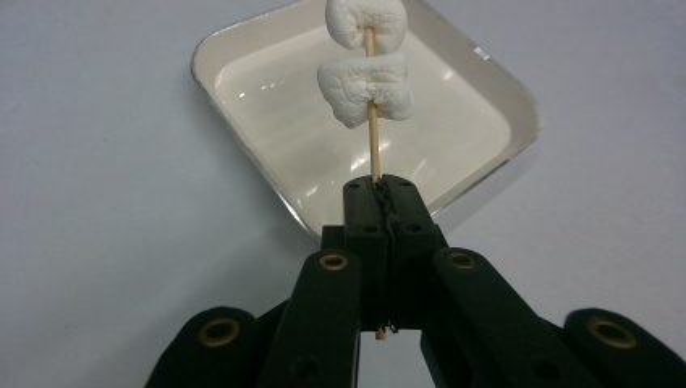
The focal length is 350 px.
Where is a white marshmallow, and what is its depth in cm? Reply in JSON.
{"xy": [347, 20], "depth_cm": 10.1}
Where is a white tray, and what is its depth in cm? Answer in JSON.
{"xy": [473, 125], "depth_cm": 20.5}
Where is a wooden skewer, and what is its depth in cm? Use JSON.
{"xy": [368, 36], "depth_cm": 10.3}
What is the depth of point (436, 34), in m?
0.225
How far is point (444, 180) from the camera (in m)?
0.186
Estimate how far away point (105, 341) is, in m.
0.136
